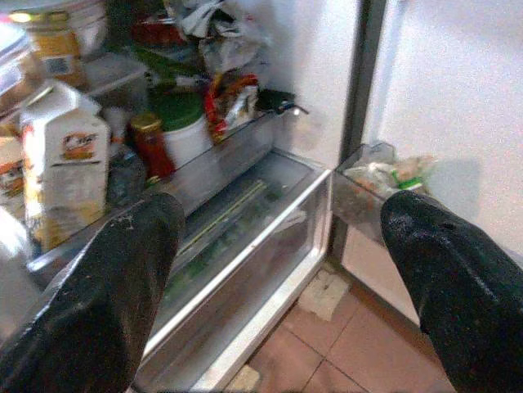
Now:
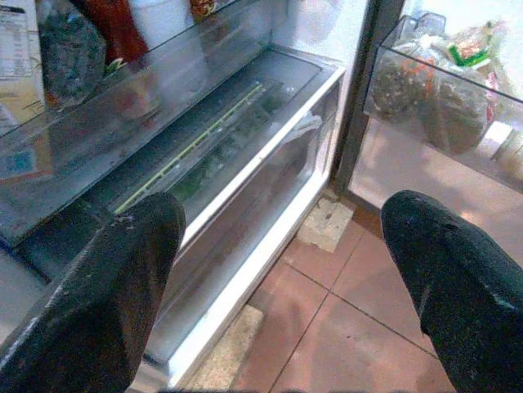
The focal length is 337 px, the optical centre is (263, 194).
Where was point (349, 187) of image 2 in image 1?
[342, 264]
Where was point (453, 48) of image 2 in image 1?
[394, 173]
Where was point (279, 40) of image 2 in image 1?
[280, 146]
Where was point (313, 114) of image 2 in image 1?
[300, 209]
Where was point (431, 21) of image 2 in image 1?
[383, 149]
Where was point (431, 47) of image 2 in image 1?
[377, 170]
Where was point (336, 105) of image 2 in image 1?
[325, 197]
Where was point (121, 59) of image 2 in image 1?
[156, 176]
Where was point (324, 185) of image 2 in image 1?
[321, 259]
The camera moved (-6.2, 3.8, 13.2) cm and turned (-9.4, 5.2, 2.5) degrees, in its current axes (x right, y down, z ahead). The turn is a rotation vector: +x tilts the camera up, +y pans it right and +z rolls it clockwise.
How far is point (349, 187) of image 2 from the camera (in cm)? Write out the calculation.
Same point in image 1: (342, 264)
Lens distortion: small
With the camera's turn undone = (342, 264) rotated by (9.4, -5.2, -2.5) degrees = (311, 204)
Parallax in x = 311 - 349 = -38 px
Pixels from centre = 311 - 263 = 48 px
Depth = (focal length * move right - pixels from centre * move ahead) / parallax = (337 * (-6.2) - 48 * 13.2) / (-38) = (-2089.4 - 633.6) / (-38) = -2723 / (-38) = 71.7 cm
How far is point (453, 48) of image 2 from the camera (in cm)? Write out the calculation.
Same point in image 1: (394, 173)
Lens distortion: small
With the camera's turn undone = (394, 173) rotated by (9.4, -5.2, -2.5) degrees = (360, 113)
Parallax in x = 360 - 453 = -93 px
Pixels from centre = 360 - 263 = 97 px
Depth = (focal length * move right - pixels from centre * move ahead) / parallax = (337 * (-6.2) - 97 * 13.2) / (-93) = (-2089.4 - 1280.4) / (-93) = -3369.8 / (-93) = 36.2 cm
